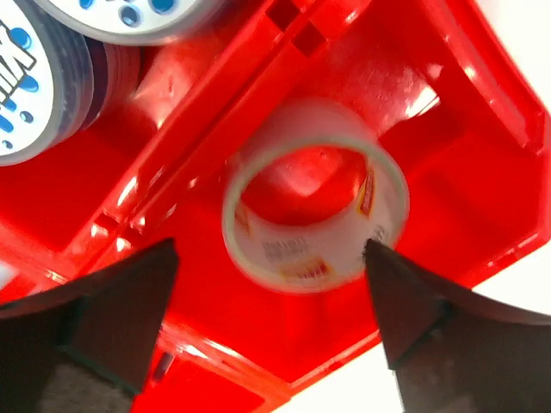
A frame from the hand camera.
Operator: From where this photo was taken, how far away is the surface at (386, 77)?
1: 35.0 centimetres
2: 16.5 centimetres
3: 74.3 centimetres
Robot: 2
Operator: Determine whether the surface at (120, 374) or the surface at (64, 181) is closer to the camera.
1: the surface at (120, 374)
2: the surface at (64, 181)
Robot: 1
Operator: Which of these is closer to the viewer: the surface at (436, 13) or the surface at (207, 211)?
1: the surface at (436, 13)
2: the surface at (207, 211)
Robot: 1
